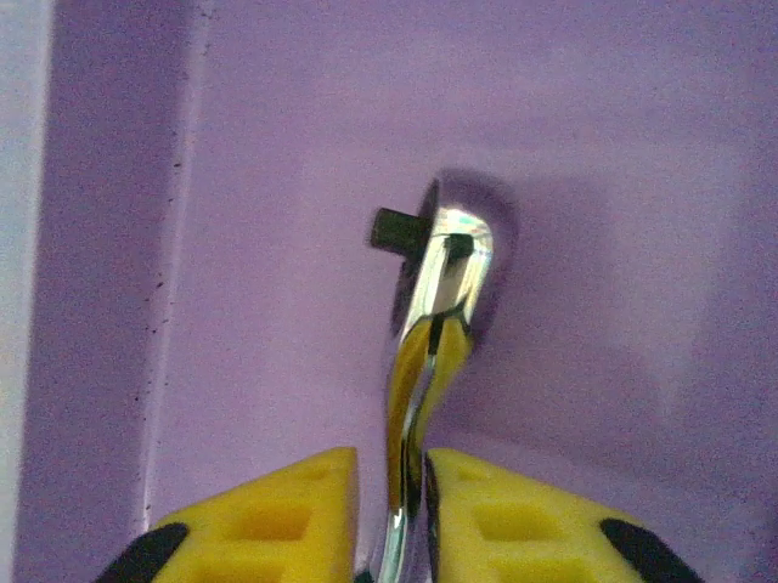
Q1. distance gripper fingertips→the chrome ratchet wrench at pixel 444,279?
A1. 4.1 centimetres.

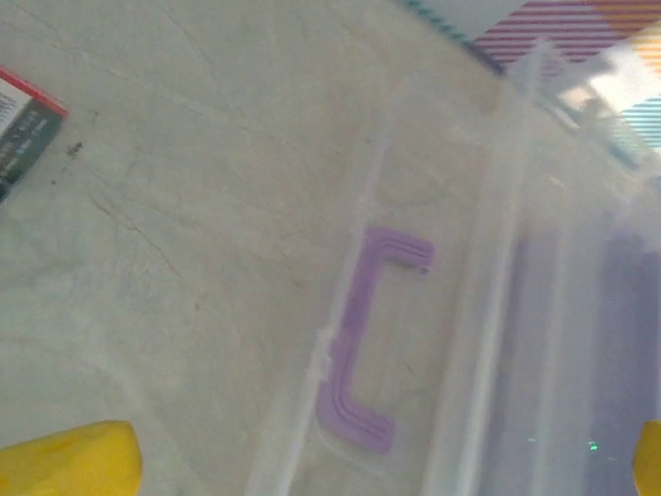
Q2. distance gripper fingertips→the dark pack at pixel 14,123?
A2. 19.2 centimetres.

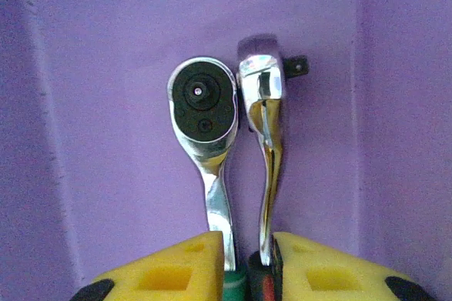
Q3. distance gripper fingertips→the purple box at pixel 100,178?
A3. 8.9 centimetres.

